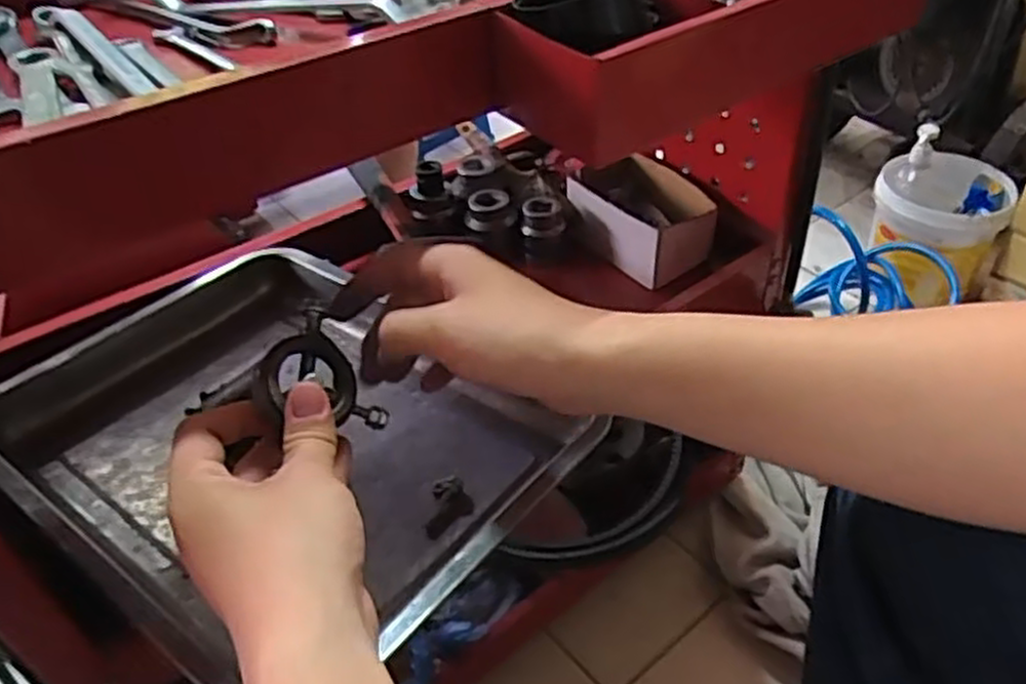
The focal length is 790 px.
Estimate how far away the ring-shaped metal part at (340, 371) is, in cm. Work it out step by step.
Opposite edges: (264, 411), (387, 411)
True span ≈ 6.1 cm
Apparent span = 387 - 264 = 123 px
Distance from the camera = focal length * true span / apparent span = 790 * 6.1 / 123 = 39.2 cm
